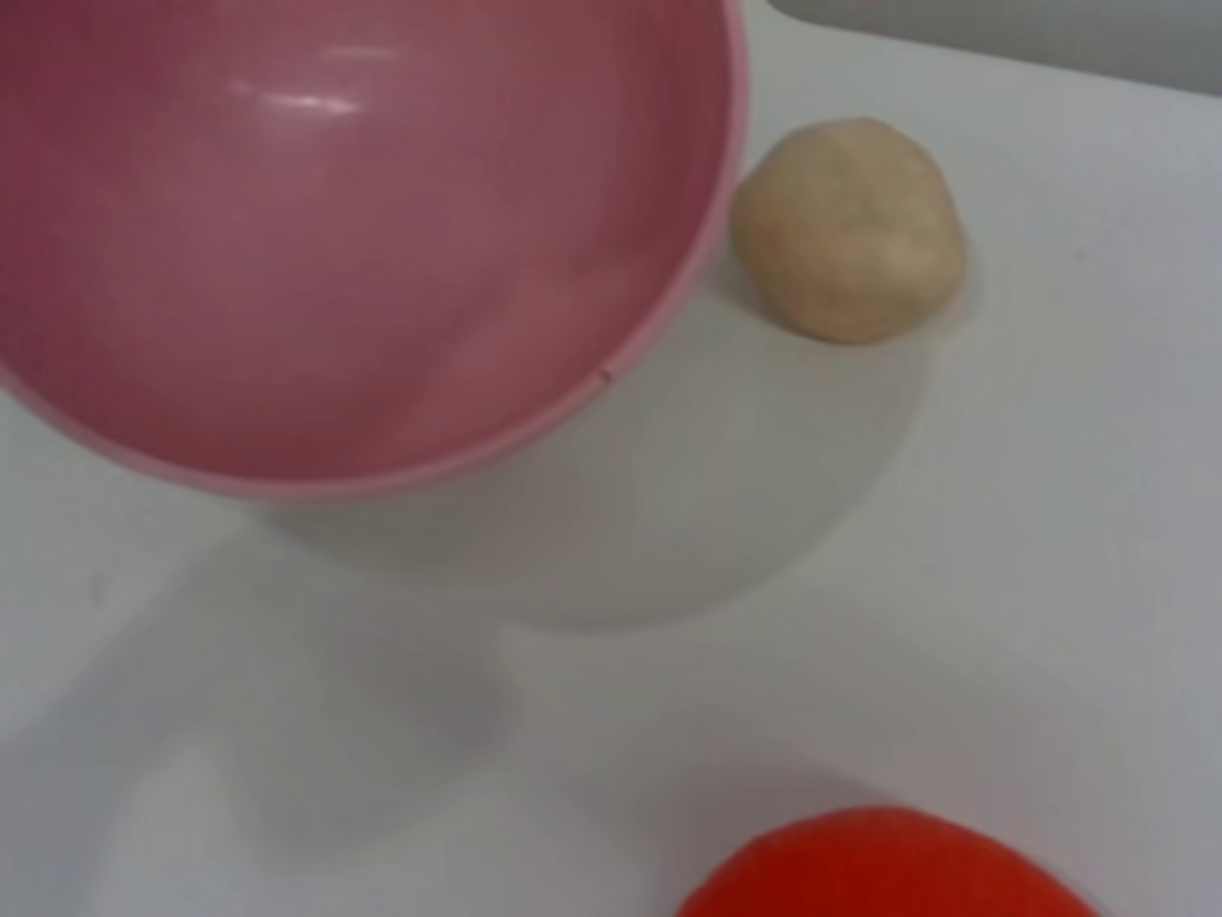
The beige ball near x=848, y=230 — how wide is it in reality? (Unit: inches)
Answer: 2.2 inches
